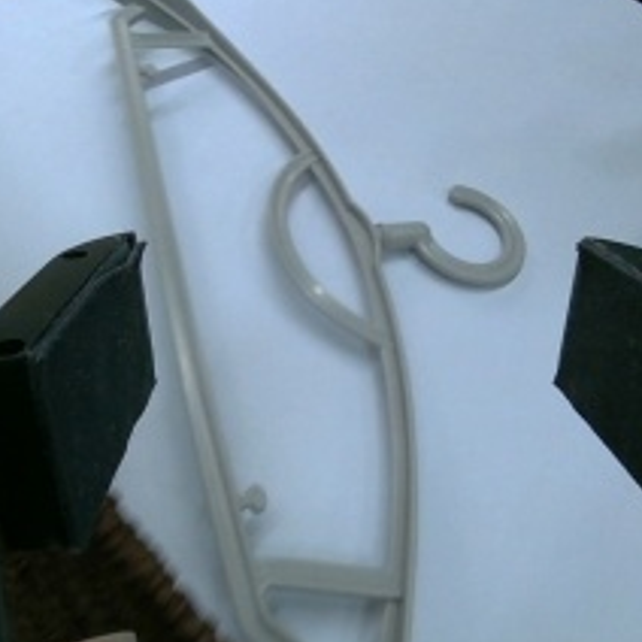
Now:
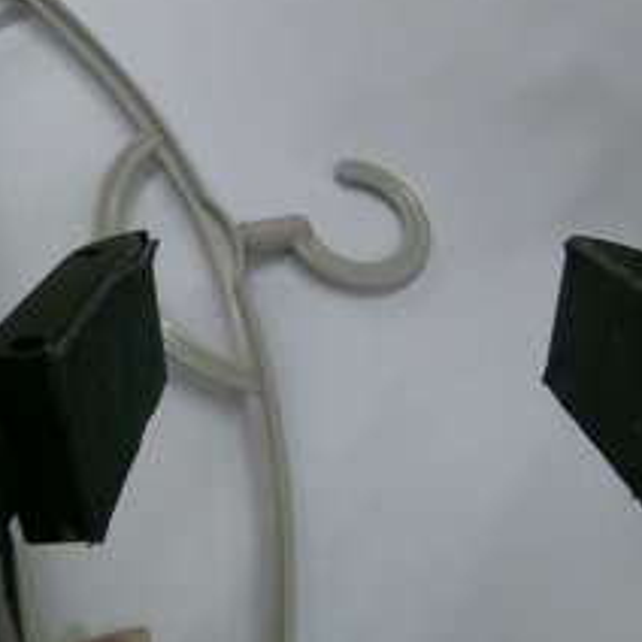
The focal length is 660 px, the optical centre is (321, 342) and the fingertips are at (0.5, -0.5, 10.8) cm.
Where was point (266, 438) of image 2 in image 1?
[396, 380]
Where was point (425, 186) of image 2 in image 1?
[522, 211]
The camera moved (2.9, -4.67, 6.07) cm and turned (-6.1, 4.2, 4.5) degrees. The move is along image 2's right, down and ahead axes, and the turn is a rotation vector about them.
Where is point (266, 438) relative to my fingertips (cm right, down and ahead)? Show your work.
Same point in image 1: (396, 380)
Lens distortion: small
Corrected for the turn = (396, 380) rotated by (6.1, -4.2, -4.5) degrees = (347, 306)
Shift in y = 306 - 438 = -132 px
Pixels from centre = 306 - 342 = -36 px
Depth = (focal length * move down - pixels from centre * move ahead) / shift = (660 * (-4.67) - (-36) * 6.07) / (-132) = (-3082.2 - (-218.52)) / (-132) = -2863.68 / (-132) = 21.7 cm
Right of the camera = (x - centre x) * depth / focal length = (266 - 321) * 21.7 / 660 = -1.8 cm
Down from the camera = (y - centre y) * depth / focal length = (438 - 342) * 21.7 / 660 = 3.2 cm
From the fingertips = (right, down, depth) - fingertips = (-1.8, 3.2, 21.7) - (0.5, -0.5, 10.8) = (-2.3, 3.7, 10.9) cm
Would the fingertips close on that exact spot? no
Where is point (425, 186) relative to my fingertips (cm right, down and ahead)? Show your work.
Same point in image 1: (522, 211)
Lens distortion: small
Corrected for the turn = (522, 211) rotated by (6.1, -4.2, -4.5) degrees = (461, 126)
Shift in y = 126 - 186 = -60 px
Pixels from centre = 126 - 342 = -216 px
Depth = (focal length * move down - pixels from centre * move ahead) / shift = (660 * (-4.67) - (-216) * 6.07) / (-60) = (-3082.2 - (-1311.12)) / (-60) = -1771.08 / (-60) = 29.5 cm
Right of the camera = (x - centre x) * depth / focal length = (425 - 321) * 29.5 / 660 = 4.6 cm
Down from the camera = (y - centre y) * depth / focal length = (186 - 342) * 29.5 / 660 = -7.0 cm
From the fingertips = (right, down, depth) - fingertips = (4.6, -7.0, 29.5) - (0.5, -0.5, 10.8) = (4.1, -6.5, 18.7) cm
Would the fingertips close on that exact spot? no
